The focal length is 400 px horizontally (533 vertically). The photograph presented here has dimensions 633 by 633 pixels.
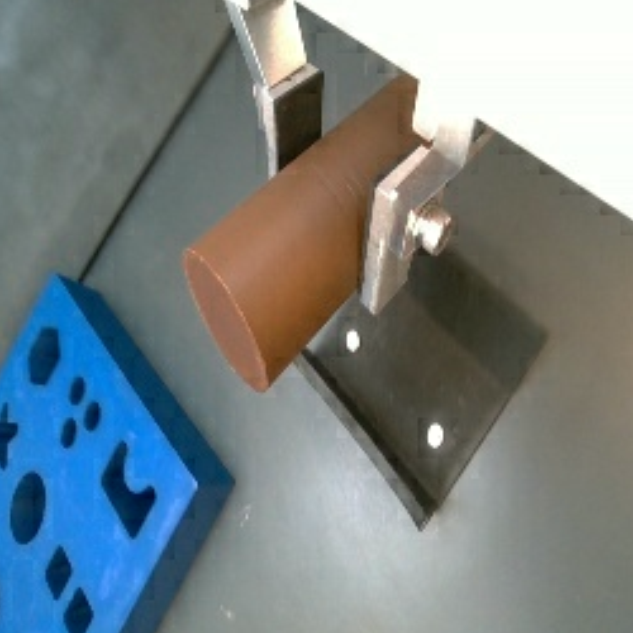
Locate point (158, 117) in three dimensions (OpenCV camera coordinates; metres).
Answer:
(-0.164, -0.155, 0.406)

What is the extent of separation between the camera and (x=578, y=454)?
0.24m

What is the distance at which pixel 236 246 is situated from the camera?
11.8 cm

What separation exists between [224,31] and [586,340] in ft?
1.26

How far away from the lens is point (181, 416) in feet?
1.09

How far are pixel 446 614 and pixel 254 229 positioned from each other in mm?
228

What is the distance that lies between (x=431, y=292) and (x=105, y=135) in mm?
342

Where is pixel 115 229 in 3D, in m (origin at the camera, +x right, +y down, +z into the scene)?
(-0.218, -0.071, 0.423)

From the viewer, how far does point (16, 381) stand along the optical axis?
357 millimetres

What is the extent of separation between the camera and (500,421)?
25.8 centimetres

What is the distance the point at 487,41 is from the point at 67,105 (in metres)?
0.43

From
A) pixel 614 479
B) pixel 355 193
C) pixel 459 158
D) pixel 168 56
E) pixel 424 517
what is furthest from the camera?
pixel 168 56

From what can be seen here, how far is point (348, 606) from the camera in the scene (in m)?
0.27

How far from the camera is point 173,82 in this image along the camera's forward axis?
0.40 metres

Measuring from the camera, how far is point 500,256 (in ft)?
0.91

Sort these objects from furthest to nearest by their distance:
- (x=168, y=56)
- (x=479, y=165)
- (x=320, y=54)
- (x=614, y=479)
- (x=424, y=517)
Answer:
1. (x=168, y=56)
2. (x=320, y=54)
3. (x=479, y=165)
4. (x=614, y=479)
5. (x=424, y=517)

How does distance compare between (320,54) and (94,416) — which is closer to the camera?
(94,416)

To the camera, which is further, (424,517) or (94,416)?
(94,416)

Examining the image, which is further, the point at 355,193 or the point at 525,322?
the point at 525,322

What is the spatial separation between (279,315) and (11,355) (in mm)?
375

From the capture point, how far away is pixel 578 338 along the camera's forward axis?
0.827 ft

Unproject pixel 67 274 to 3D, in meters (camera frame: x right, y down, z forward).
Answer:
(-0.266, -0.034, 0.415)

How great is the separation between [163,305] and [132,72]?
179 millimetres
